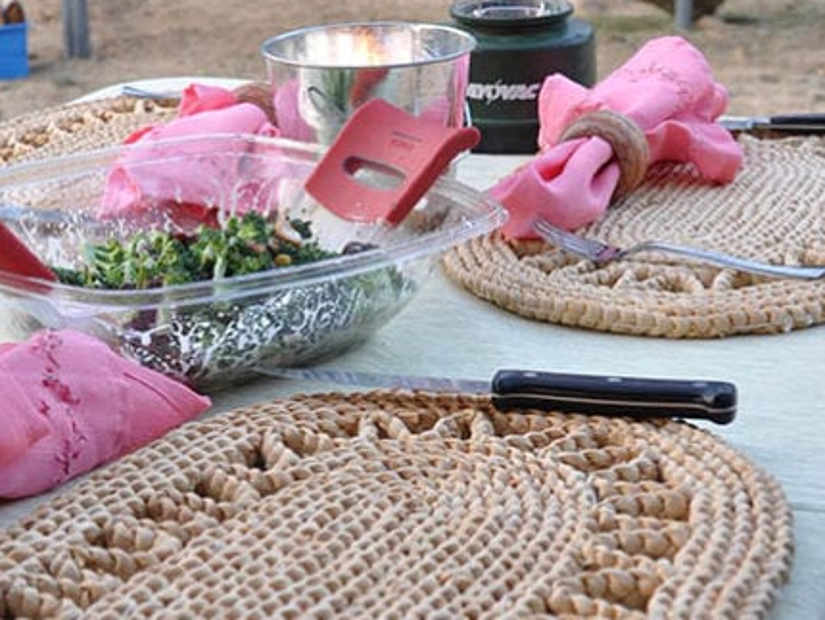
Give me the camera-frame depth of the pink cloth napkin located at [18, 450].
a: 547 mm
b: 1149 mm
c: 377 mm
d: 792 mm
b: 1149 mm
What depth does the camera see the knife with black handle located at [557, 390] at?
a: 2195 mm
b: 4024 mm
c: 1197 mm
c: 1197 mm
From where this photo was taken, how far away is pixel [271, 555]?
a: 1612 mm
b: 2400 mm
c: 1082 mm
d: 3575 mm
c: 1082 mm
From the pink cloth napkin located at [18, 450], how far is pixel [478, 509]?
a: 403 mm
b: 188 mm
b: 188 mm
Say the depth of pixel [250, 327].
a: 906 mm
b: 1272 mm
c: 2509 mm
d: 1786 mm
b: 1272 mm
